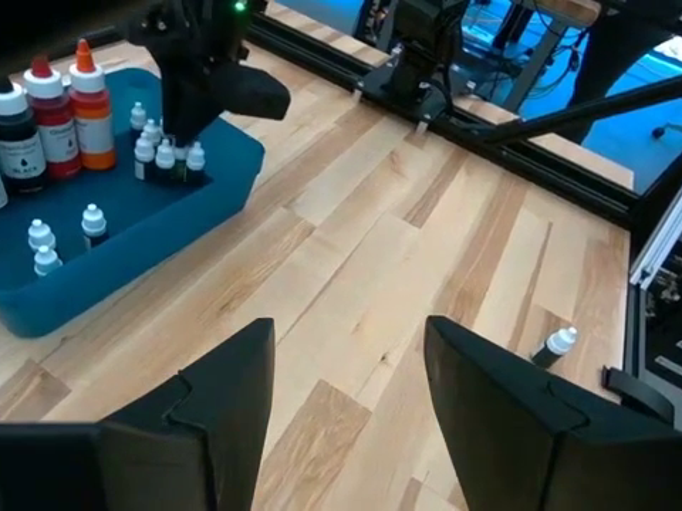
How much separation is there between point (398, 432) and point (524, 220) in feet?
1.152

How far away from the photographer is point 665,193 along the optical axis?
0.594 m

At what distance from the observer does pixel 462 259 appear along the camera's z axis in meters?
0.504

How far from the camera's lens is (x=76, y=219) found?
1.291 ft

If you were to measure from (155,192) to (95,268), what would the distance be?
0.479 ft

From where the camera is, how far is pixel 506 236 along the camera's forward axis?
55.5 cm

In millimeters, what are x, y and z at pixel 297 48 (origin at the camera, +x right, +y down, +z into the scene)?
(-70, -330, 733)

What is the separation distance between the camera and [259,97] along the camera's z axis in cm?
35.0

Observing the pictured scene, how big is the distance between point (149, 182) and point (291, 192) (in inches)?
5.80

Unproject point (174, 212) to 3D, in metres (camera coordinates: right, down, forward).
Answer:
(-0.134, -0.035, 0.361)

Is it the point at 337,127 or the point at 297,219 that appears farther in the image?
the point at 337,127

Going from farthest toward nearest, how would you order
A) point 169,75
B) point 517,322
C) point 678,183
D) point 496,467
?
point 678,183
point 517,322
point 169,75
point 496,467

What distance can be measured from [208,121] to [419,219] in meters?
0.254

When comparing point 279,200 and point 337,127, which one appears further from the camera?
point 337,127

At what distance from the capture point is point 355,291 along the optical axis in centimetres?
42.9

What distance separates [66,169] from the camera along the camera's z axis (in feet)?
1.349

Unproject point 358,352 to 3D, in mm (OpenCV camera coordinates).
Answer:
(14, 81, 384)

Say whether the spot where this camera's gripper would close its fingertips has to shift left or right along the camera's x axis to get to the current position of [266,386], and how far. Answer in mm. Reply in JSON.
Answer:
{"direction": "left", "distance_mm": 18}

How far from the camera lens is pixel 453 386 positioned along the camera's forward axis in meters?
0.089

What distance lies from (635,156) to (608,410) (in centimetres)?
327.4

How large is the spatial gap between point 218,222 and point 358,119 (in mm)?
303

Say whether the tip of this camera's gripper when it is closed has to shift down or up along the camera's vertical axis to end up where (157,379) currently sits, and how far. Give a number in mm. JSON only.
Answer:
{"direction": "down", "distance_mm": 69}

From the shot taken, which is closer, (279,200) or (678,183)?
(279,200)

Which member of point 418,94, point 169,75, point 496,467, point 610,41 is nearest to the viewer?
point 496,467

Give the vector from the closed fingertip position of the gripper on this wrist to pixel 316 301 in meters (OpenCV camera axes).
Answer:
(-0.026, 0.021, 0.298)

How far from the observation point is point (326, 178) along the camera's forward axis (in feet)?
1.760

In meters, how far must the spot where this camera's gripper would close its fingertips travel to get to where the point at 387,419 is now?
0.263
